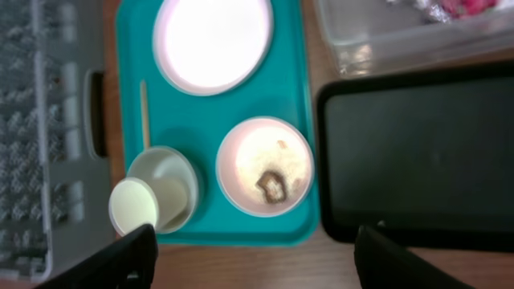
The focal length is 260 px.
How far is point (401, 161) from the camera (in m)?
0.310
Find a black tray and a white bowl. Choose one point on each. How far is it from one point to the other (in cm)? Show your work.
Black tray: at (416, 128), depth: about 30.6 cm
White bowl: at (261, 132), depth: about 34.0 cm
Difference in the image plane: about 18.2 cm
Depth difference = 34.0 - 30.6 = 3.4 cm
Total distance = sqrt(difference in the image plane^2 + depth difference^2) = sqrt(18.2^2 + 3.4^2) = 18.5 cm
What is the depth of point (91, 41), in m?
0.444
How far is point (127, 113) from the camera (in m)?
0.432
